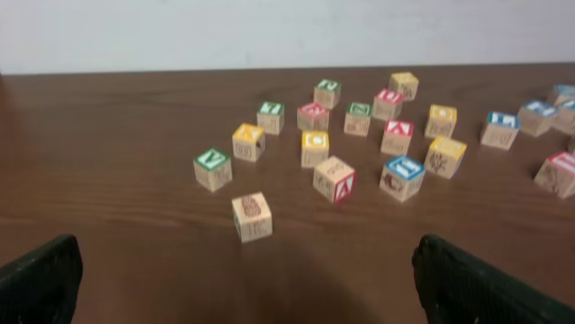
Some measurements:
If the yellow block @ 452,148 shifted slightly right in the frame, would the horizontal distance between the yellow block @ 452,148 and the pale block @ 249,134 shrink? No.
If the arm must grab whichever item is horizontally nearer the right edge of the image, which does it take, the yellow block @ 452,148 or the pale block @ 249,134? The yellow block.
